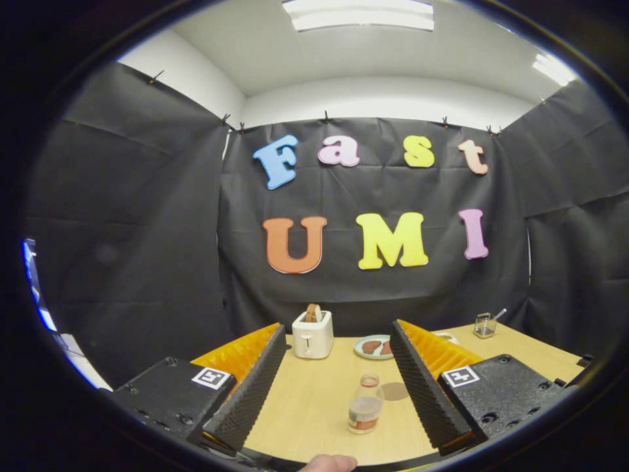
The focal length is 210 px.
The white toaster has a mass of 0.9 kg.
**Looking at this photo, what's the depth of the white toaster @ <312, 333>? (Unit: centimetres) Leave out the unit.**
65.9

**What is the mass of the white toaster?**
The white toaster has a mass of 0.9 kg.

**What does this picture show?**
A two-jawed gripper reaches over a wooden table with a toaster, a plate of food and a clear container on it.

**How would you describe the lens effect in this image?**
Wide fisheye with dark edges

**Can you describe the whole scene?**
A light wooden table stands in a space hung with black cloth, with colourful letters spelling "Fast UMI" on the back. On the table are a white toaster with bread in it, a plate of food, a clear container and a few other small items. The two jaws of a gripper come in from the lower left and right.

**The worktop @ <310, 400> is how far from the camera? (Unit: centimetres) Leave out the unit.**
41.1

